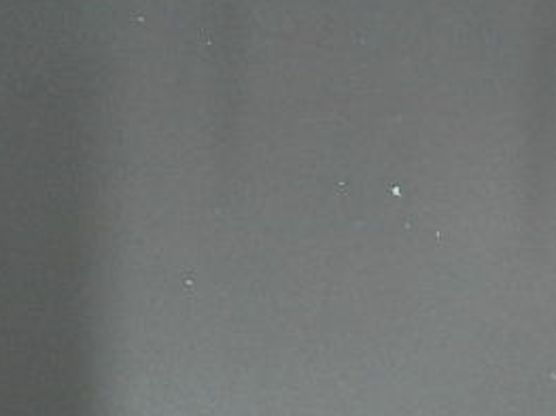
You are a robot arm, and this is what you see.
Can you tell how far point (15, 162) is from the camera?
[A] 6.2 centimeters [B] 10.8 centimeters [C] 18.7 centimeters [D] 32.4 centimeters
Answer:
[D] 32.4 centimeters
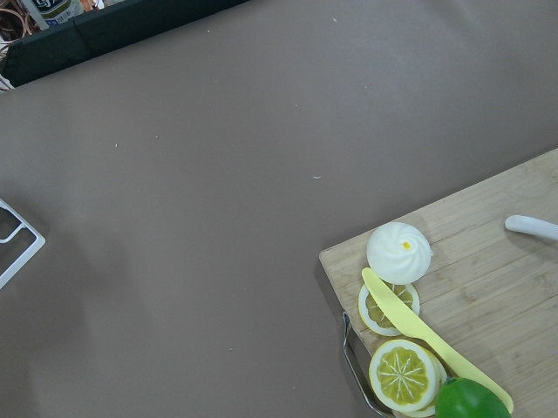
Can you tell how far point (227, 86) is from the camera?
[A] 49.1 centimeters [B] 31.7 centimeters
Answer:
[A] 49.1 centimeters
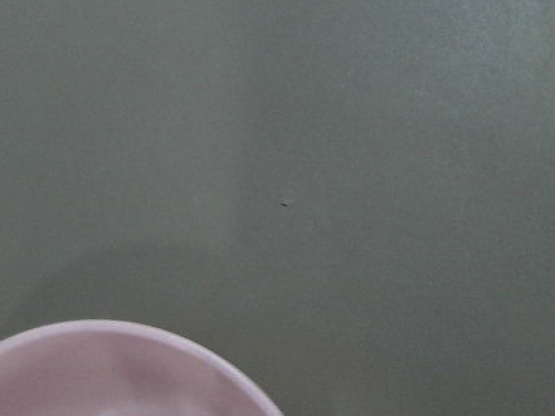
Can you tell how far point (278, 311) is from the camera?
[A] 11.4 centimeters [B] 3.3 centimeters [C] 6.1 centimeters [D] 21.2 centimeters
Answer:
[D] 21.2 centimeters
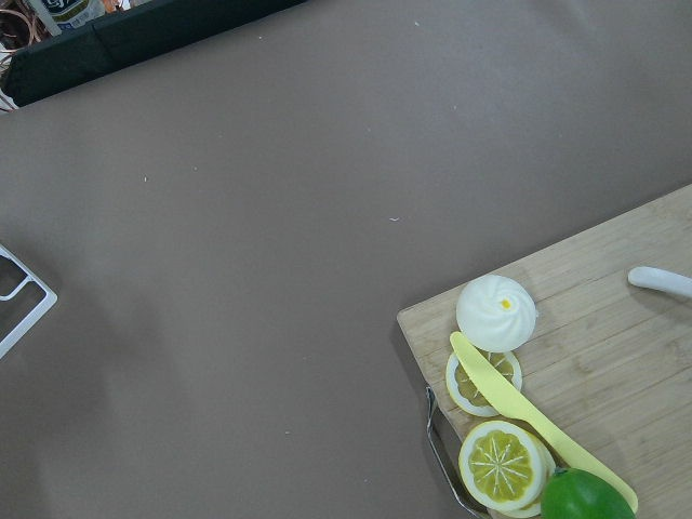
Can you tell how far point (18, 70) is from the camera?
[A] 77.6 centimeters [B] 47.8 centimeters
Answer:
[B] 47.8 centimeters
